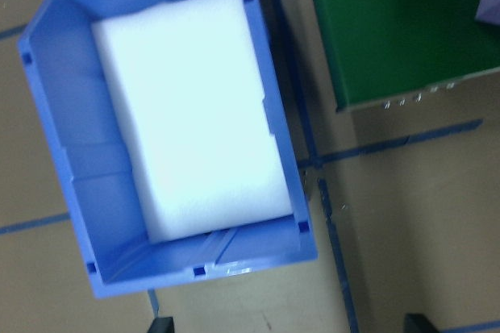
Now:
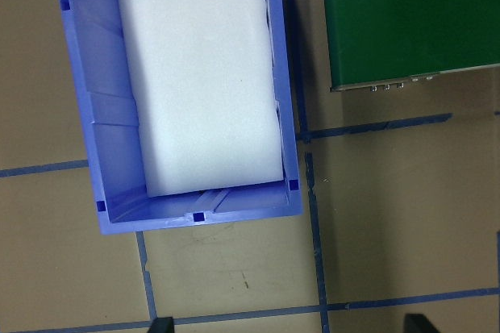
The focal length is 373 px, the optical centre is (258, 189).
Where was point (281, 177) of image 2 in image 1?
[291, 211]
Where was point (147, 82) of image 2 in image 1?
[136, 123]
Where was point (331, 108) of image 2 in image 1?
[341, 126]
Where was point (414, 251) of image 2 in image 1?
[454, 277]
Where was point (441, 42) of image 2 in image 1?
[461, 41]
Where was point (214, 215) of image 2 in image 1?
[216, 268]
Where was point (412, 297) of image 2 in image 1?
[457, 328]
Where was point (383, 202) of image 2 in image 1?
[412, 225]
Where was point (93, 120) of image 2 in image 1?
[73, 177]
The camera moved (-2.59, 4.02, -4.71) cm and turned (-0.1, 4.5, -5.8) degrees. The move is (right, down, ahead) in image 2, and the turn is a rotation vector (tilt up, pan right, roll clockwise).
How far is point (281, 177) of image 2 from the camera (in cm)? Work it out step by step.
Match in image 1: (291, 211)
Lens distortion: small
Without the rotation = (291, 211) rotated by (0.1, -4.5, 5.8) degrees = (259, 212)
Parallax in y = 212 - 177 = 35 px
Pixels from centre = 212 - 189 = 23 px
Depth = (focal length · move down - pixels from centre · move ahead) / parallax = (373 · 4.02 - 23 · (-4.71)) / 35 = (1499.46 - (-108.33)) / 35 = 1607.79 / 35 = 45.9 cm
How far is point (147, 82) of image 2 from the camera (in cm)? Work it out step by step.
Match in image 1: (136, 123)
Lens distortion: small
Without the rotation = (136, 123) rotated by (0.1, -4.5, 5.8) degrees = (110, 107)
Parallax in x = 110 - 147 = -37 px
Pixels from centre = 110 - 258 = -148 px
Depth = (focal length · move right - pixels from centre · move ahead) / parallax = (373 · (-2.59) - (-148) · (-4.71)) / (-37) = (-966.07 - 697.08) / (-37) = -1663.15 / (-37) = 45.0 cm
